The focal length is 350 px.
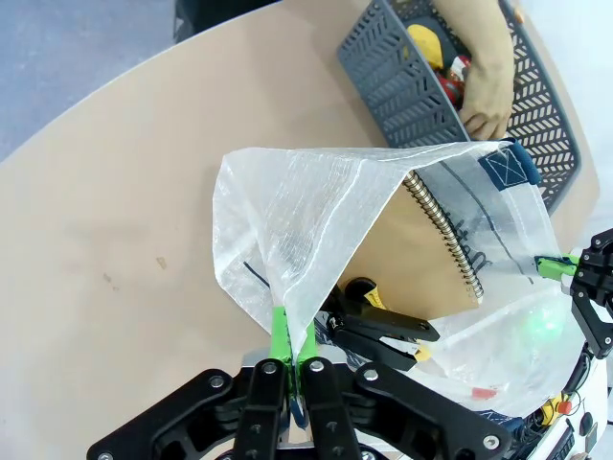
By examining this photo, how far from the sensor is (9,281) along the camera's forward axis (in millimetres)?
266

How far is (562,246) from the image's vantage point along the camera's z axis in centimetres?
55.1

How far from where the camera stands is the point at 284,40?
36.3cm

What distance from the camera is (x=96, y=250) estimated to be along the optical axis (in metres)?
0.30

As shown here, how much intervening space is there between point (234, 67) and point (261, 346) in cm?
30.4

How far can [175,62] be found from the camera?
1.061ft

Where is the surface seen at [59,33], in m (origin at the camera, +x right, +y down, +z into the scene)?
(-0.995, -0.814, 0.970)

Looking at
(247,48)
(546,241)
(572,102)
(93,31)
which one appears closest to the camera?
(546,241)

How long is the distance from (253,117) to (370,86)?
138mm

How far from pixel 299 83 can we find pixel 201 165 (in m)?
0.14

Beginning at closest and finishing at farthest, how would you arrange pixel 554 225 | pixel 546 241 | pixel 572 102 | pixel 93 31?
pixel 546 241 → pixel 554 225 → pixel 572 102 → pixel 93 31

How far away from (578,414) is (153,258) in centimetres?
112.5

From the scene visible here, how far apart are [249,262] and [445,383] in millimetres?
294

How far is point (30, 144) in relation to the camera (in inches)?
10.72

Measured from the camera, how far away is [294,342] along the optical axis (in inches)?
4.67

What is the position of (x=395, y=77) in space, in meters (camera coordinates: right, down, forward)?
(0.090, -0.159, 0.319)

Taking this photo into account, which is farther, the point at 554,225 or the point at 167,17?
the point at 167,17

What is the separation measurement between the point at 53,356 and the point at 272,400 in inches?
13.16

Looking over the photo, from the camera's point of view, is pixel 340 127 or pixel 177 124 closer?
pixel 177 124

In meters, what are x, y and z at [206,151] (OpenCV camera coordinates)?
(-0.102, -0.084, 0.338)

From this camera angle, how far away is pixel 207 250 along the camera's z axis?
339 millimetres

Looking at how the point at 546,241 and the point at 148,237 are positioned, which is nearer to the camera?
the point at 546,241

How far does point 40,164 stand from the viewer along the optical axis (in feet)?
0.91
